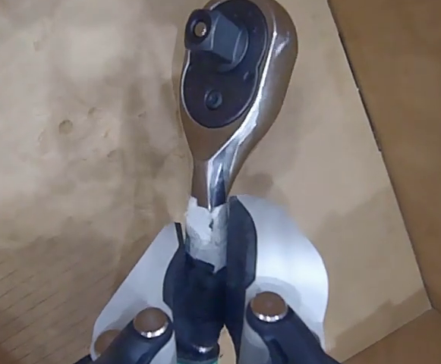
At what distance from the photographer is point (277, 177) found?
0.588 feet

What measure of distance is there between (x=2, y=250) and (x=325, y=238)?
15.6cm

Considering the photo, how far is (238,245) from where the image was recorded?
0.104 m

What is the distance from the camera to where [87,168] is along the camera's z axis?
0.159m

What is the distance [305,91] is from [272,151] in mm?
31

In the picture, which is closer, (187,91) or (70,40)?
(187,91)

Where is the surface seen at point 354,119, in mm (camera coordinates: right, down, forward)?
(63, -28, 175)

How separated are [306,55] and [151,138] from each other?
7.7 centimetres

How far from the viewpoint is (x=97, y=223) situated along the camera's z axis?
6.57 inches

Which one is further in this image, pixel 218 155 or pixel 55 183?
pixel 55 183

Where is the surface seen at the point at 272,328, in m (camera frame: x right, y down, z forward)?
(0.011, 0.033, 0.079)

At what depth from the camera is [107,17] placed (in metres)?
0.143

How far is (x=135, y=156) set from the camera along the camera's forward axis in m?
0.162

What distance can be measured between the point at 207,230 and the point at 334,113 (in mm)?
96

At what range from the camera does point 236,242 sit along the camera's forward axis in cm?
10.7

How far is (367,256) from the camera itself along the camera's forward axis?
20.3 centimetres
